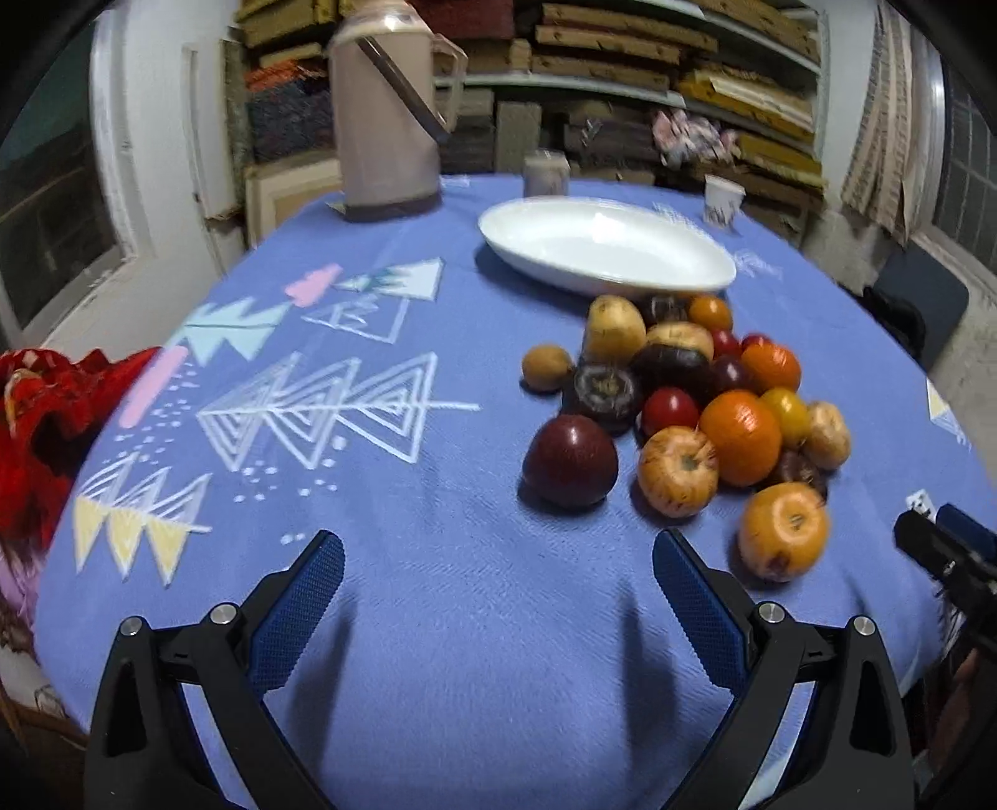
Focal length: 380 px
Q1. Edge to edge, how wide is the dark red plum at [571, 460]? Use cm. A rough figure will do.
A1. About 4 cm across.

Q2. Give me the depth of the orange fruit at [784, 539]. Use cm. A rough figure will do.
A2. I'd say 12 cm.

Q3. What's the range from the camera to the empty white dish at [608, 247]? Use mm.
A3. Roughly 380 mm from the viewpoint.

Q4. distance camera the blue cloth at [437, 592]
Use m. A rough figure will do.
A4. The camera is 0.14 m from the blue cloth at [437, 592].

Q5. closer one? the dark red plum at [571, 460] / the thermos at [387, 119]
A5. Pretty sure it's the dark red plum.

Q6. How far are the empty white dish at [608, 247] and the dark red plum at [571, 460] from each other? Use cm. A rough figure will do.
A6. Around 33 cm.

